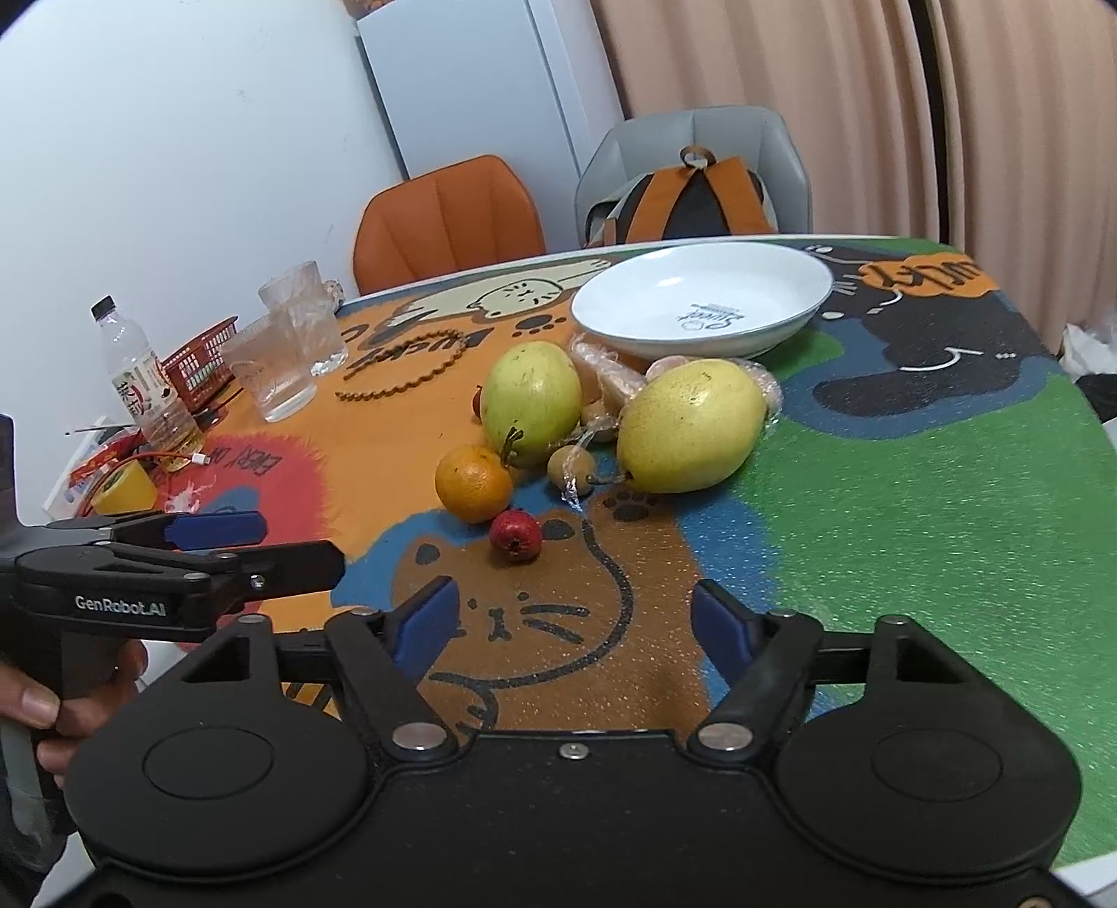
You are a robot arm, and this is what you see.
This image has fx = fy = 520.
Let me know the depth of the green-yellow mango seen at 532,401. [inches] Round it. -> 11 inches
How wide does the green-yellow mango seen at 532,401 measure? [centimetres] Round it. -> 7 centimetres
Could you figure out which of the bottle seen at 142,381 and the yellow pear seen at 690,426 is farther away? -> the bottle
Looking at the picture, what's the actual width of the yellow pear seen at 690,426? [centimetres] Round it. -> 8 centimetres
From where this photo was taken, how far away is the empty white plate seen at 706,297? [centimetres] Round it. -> 43 centimetres
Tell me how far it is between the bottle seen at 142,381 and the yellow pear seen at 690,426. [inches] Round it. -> 23 inches
